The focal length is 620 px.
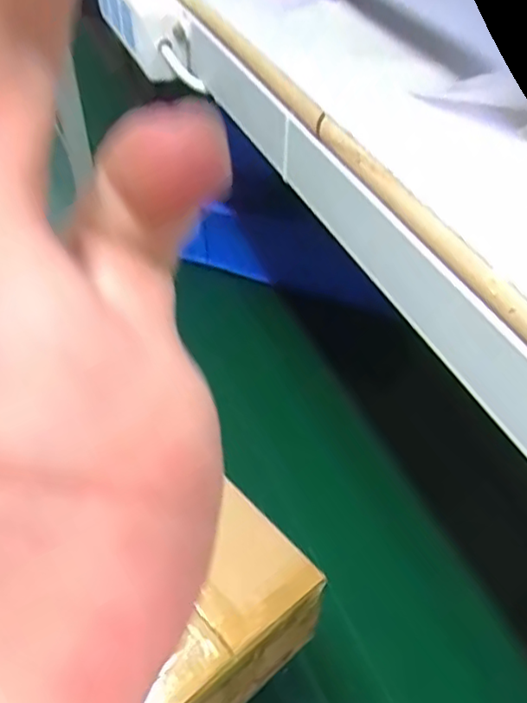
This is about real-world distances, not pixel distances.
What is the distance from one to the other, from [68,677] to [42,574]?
0.016m

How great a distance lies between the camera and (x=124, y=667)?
0.074 meters

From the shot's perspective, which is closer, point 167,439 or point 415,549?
point 167,439

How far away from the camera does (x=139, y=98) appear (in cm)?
46.3

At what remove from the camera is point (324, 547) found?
1.028 m

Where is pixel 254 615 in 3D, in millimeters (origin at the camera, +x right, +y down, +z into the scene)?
(-7, 212, 487)

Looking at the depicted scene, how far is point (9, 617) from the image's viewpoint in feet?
0.215

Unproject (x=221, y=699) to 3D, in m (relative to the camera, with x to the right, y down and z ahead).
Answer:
(-0.034, 0.282, 0.490)

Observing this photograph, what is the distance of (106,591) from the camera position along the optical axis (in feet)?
0.223

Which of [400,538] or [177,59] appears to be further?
[400,538]

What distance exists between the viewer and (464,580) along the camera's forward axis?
997 millimetres

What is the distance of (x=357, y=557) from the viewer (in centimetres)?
104.5

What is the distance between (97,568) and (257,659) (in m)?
0.482

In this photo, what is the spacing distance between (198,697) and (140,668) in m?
0.439

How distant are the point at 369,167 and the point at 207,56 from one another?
0.809 ft

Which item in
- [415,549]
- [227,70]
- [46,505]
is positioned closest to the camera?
[46,505]

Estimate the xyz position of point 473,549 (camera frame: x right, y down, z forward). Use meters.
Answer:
(0.350, 0.330, 0.996)

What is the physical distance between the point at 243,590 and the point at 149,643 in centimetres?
45.2

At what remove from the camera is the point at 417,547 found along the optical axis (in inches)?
40.51

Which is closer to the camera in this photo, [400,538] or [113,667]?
[113,667]

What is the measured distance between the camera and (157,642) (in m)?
0.075

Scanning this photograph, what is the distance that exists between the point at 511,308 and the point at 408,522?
2.900ft

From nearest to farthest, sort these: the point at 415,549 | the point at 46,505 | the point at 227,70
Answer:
the point at 46,505
the point at 227,70
the point at 415,549
